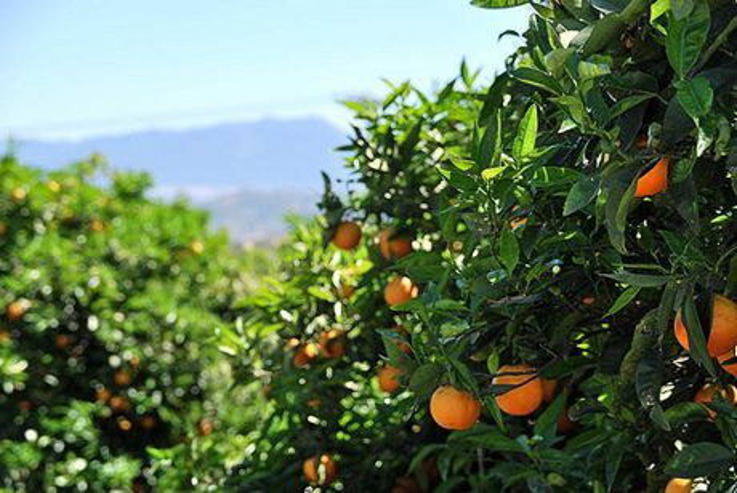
| the green leaf at (619,205) camera depth (m) | 1.7 |
| viewer distance to the orange at (521,391) (m) | 2.1 |
| which farther the spot at (455,104) vs the ripe orange at (454,408) | spot at (455,104) |
| the spot at (732,77) depth from viewpoint (m) | 1.7 |
| camera-to-spot at (484,221) distance (m) | 1.9 |
| range the orange at (521,391) to the spot at (484,221) (m) | 0.3 |
| the spot at (249,338) depth (m) | 3.2 |
